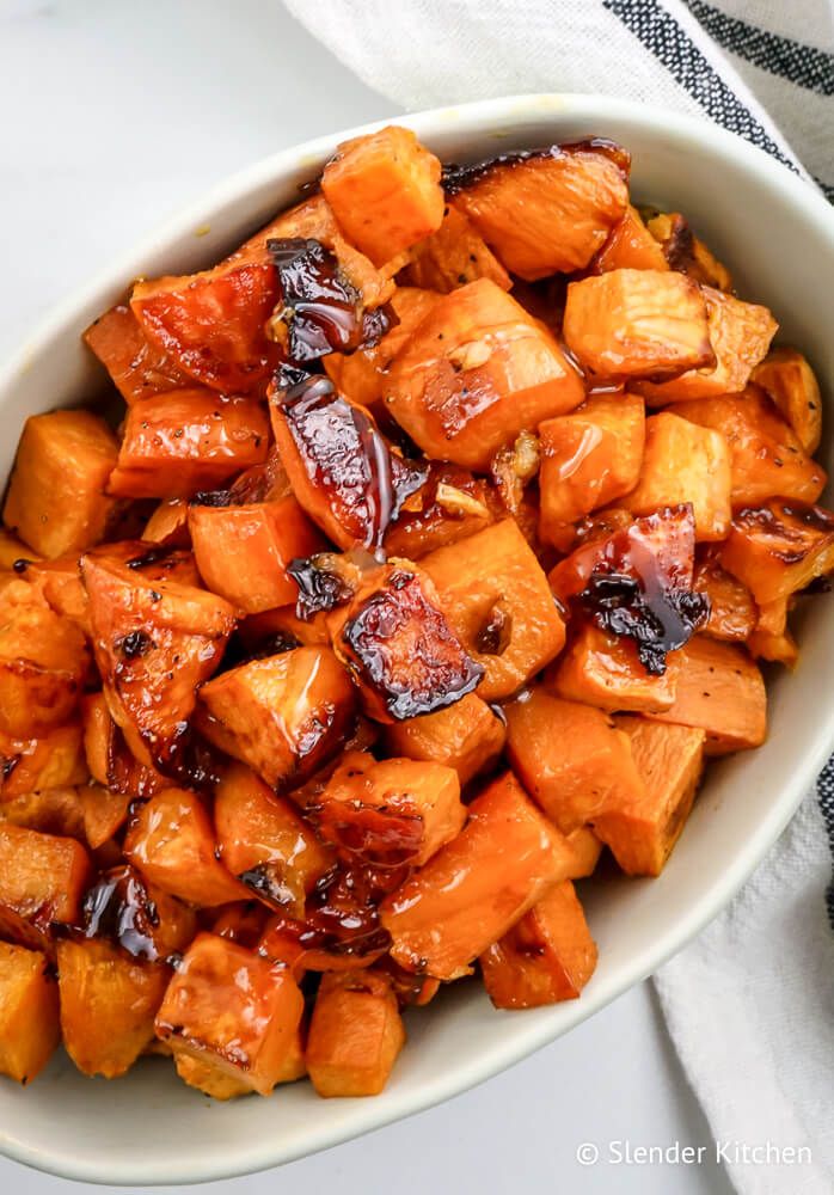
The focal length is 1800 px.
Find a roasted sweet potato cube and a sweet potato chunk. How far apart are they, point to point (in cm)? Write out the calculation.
Roasted sweet potato cube: pixel (153, 651), depth ≈ 32.7 cm
Sweet potato chunk: pixel (477, 884), depth ≈ 33.8 cm
Difference in the image plane ≈ 7.4 cm
Depth difference = 33.8 − 32.7 = 1.1 cm
Distance = √(difference in the image plane² + depth difference²) = √(7.4² + 1.1²) = 7.5 cm
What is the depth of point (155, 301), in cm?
33.9
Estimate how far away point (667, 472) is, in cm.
34.0
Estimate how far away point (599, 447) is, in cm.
33.3
